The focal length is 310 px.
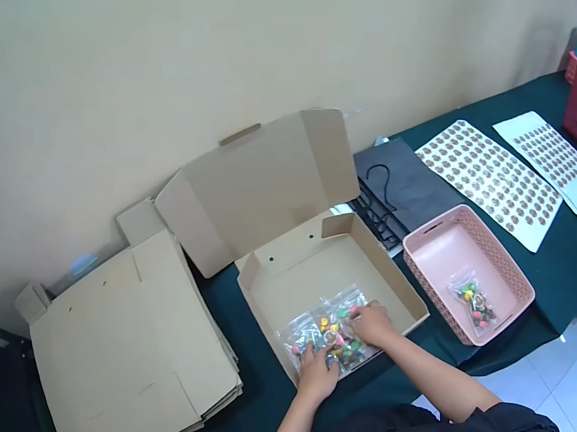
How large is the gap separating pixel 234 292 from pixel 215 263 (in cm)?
8.8

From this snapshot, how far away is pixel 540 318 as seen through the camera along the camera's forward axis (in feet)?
1.891

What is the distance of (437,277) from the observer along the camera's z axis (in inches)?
27.37

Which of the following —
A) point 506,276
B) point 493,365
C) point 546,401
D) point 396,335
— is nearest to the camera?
point 396,335

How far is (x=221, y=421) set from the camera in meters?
0.540

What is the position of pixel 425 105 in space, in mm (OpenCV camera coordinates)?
(457, -391, 940)

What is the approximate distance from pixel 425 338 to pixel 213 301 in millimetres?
533

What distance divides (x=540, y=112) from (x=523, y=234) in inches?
30.52

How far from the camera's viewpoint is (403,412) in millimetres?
462

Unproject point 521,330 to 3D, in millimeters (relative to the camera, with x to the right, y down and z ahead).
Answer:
(606, 296, 597)

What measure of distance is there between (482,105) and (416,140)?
1.349 feet

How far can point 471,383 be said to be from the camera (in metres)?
0.362

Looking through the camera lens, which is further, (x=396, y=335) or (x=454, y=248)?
(x=454, y=248)

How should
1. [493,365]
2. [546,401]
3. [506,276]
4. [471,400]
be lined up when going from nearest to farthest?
[471,400] → [506,276] → [493,365] → [546,401]

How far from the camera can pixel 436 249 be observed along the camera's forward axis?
74.3 cm

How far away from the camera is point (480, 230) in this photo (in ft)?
2.282

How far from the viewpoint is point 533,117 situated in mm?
979

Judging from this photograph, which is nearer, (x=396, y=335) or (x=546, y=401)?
(x=396, y=335)

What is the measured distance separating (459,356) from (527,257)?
0.335m

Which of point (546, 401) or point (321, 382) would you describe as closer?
point (321, 382)

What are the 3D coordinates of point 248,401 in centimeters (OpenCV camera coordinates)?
(-10.2, 41.3, 60.2)

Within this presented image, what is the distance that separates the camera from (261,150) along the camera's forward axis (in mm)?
732

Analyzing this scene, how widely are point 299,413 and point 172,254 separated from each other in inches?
15.61
